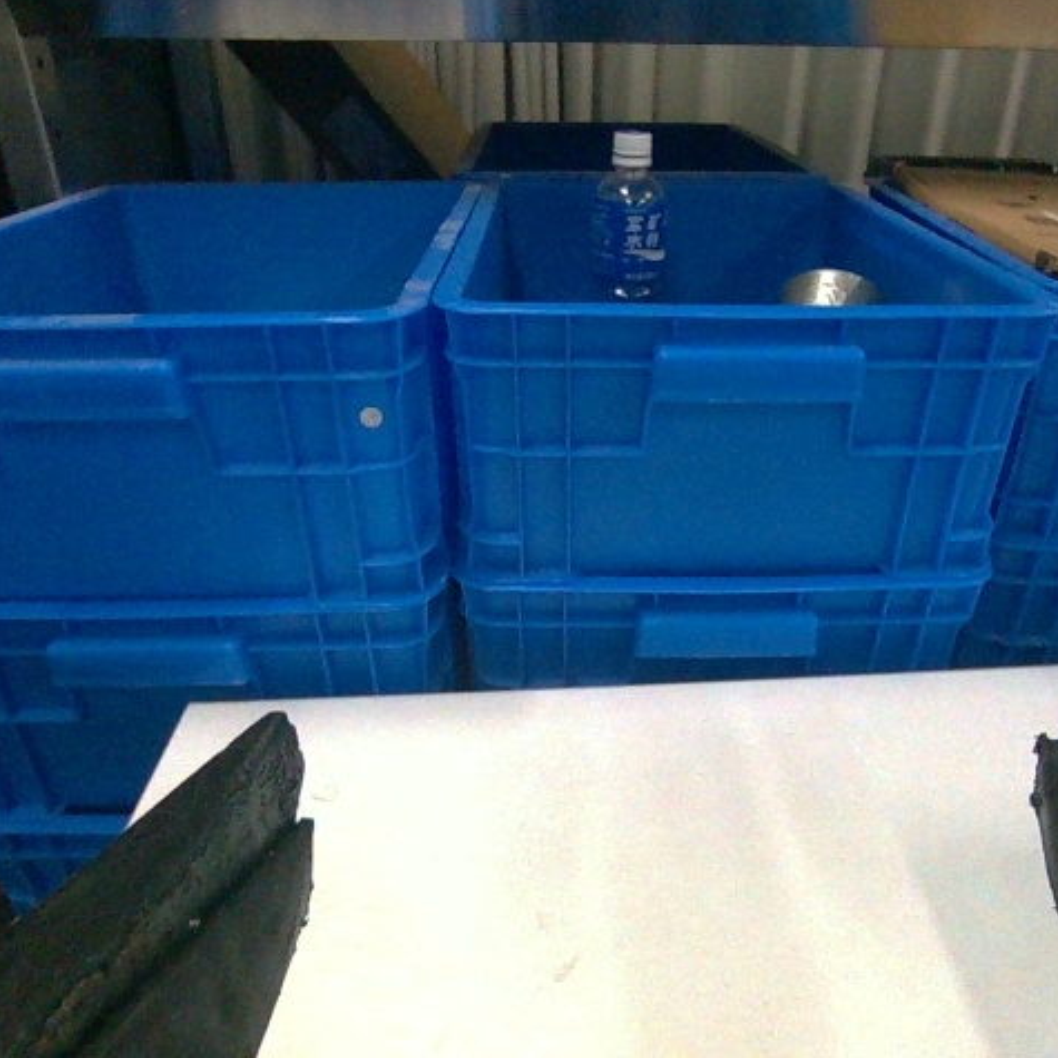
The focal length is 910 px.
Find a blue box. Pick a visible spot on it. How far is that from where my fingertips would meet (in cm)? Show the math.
Where the fingertips would meet: at (675, 752), depth ≈ 10.0 cm
Blue box: at (718, 428), depth ≈ 46.5 cm
Ahead = object depth - fingertip depth = 46.5 - 10.0 = 36.5 cm
Right of the fingertips ≈ 5.4 cm
Down from the fingertips ≈ -8.5 cm
Distance = √(ahead² + right² + down²) = √(36.5² + 5.4² + (-8.5)²) = 37.9 cm
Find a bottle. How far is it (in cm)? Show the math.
Pixel: (629, 210)
Edge pixels: (593, 214), (664, 214)
Span in pixels = 664 - 593 = 71 px
Physical span ≈ 5.7 cm
Depth = focal length × physical span / span in pixels = 910 × 5.7 / 71 = 73.1 cm
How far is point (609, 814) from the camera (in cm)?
43.1
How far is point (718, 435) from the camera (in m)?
0.467
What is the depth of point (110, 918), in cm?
6.9
